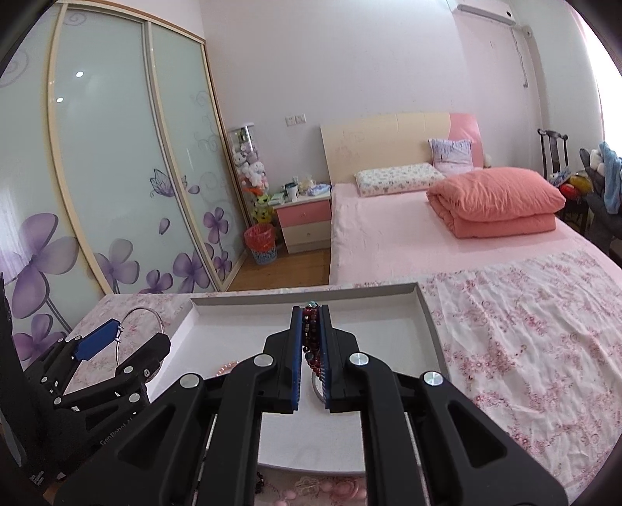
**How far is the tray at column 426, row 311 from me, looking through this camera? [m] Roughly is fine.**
approx. 0.2 m

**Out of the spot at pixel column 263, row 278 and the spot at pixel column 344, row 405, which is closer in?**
the spot at pixel column 344, row 405

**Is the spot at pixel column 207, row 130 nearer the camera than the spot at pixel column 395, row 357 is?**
nope

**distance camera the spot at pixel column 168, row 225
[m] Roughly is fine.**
approx. 1.3 m

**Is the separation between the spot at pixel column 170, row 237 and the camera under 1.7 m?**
yep

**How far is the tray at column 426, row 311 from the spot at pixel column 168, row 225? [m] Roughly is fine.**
approx. 1.4 m

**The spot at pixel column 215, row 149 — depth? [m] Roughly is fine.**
approx. 1.8 m

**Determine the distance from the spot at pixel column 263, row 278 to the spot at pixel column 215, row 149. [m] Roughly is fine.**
approx. 1.2 m

